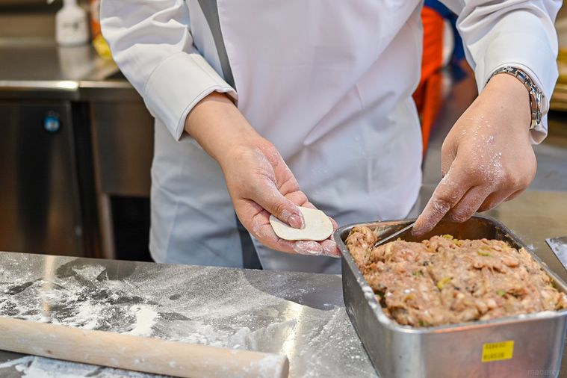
The distance from the point at (554, 176) to the silver wristwatch at (532, 90) is 16.4 inches.
The distance from the point at (191, 278) to the point at (399, 181) is 13.4 inches.
Between the point at (399, 181) and the silver wristwatch at (532, 90), the lens is nearest to the silver wristwatch at (532, 90).
The distance between the camera and the point at (325, 324) comes out to 41.6 inches.
In terms of distance to the camera, between the point at (554, 176) and the point at (191, 278) the larger belongs to the point at (554, 176).
